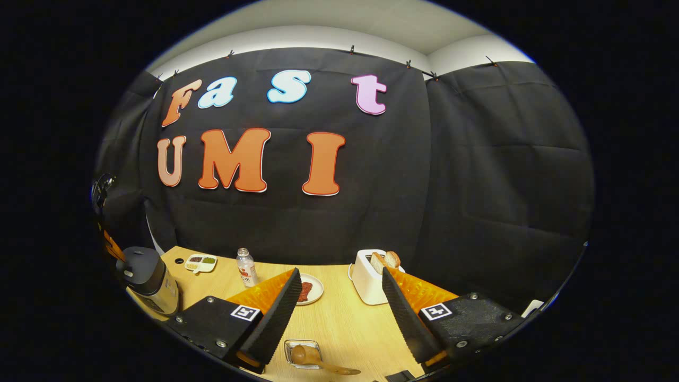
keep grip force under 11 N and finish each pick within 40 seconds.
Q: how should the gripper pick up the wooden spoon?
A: gently, by the handle
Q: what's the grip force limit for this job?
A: the grip force should stay under 11 N.
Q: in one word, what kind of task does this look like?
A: cooking
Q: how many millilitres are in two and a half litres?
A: there are 2500 millilitres in two and a half litres.
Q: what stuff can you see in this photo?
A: there's a wooden table with a white toaster, a small bottle, a plate, a wooden spoon on a little dish and a dark container, plus big letters on a black cloth behind.
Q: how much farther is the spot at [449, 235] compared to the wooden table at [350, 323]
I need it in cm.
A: 29.6 centimeters
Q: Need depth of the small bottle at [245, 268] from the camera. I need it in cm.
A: 45.7 centimeters
